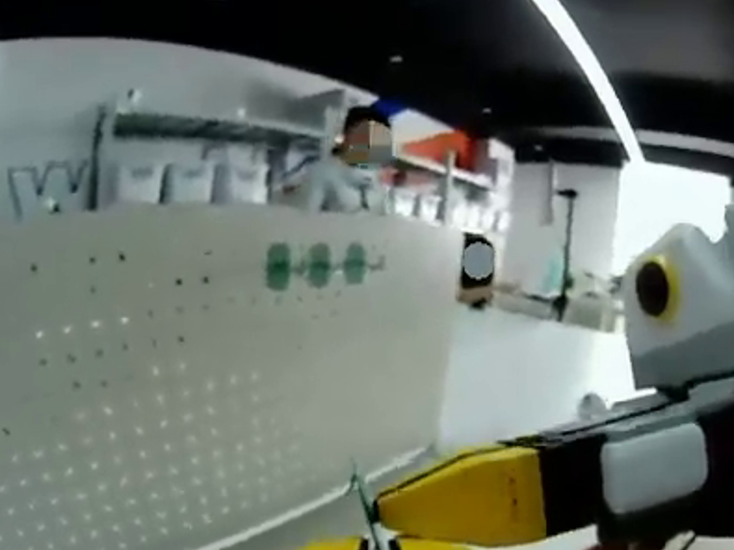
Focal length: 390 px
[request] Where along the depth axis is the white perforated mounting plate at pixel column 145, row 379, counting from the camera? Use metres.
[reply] Approximately 0.299 m.
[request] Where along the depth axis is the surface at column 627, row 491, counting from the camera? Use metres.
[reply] Approximately 0.075 m.
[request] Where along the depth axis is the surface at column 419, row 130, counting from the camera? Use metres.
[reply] Approximately 4.285 m.
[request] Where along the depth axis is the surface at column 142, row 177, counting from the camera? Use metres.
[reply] Approximately 1.844 m.
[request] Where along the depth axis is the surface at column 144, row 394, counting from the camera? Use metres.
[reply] Approximately 0.298 m.
